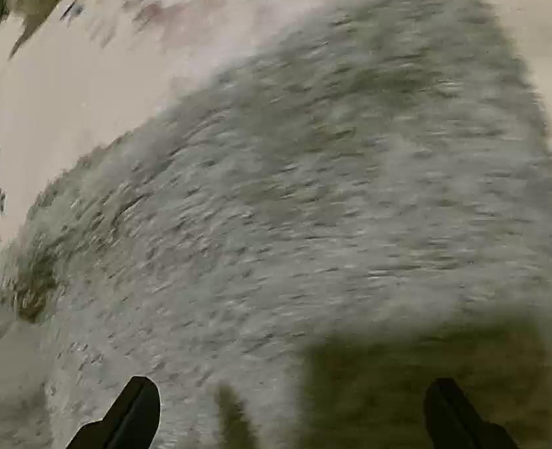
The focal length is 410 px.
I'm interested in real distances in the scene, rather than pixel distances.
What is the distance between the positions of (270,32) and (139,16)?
0.13 metres

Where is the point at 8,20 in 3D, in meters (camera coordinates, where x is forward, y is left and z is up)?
(0.445, 0.383, 0.305)

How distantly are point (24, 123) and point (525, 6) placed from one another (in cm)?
44.2

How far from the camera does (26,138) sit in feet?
1.18

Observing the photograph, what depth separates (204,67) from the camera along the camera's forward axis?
245 millimetres

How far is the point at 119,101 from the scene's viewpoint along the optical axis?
0.28m

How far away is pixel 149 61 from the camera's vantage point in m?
0.27

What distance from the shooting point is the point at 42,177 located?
0.34 metres

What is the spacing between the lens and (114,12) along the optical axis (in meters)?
0.30

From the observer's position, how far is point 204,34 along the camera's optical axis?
24.7 cm

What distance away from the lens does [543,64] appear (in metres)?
0.17

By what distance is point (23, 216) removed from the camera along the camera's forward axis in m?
0.35

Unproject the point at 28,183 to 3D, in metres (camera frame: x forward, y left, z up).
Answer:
(0.351, 0.242, 0.047)

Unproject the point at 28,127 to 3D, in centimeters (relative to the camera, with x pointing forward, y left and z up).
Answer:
(36.2, 25.5, 10.7)
